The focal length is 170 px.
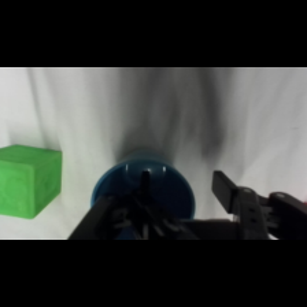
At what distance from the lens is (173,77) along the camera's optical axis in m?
0.18

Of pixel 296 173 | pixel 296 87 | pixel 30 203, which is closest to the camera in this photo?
pixel 30 203

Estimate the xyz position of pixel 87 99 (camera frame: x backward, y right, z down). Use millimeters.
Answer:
(-185, -75, -63)

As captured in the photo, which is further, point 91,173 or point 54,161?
point 91,173

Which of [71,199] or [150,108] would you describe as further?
[71,199]

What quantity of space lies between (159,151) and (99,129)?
7.5cm

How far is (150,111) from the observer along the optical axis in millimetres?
188

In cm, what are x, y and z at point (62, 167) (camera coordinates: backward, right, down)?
(-20.4, -11.3, 1.5)

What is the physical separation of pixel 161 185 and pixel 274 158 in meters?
0.14

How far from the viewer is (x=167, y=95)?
18.3cm

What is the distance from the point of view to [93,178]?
20.8cm

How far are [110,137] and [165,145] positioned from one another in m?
0.07

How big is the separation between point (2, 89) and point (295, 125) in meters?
0.33

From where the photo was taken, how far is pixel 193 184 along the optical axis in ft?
0.69

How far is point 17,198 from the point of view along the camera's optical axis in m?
0.16

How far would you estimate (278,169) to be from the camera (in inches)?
8.04

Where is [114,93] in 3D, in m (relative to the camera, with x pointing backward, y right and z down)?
(-0.183, -0.044, -0.068)

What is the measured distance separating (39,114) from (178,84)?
0.529ft

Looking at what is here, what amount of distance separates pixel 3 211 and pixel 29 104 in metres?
0.12

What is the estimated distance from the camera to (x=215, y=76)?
17.9cm

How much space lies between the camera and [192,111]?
188 mm

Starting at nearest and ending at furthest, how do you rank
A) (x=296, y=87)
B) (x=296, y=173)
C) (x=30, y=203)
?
(x=30, y=203) → (x=296, y=87) → (x=296, y=173)

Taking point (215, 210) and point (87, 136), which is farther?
point (215, 210)
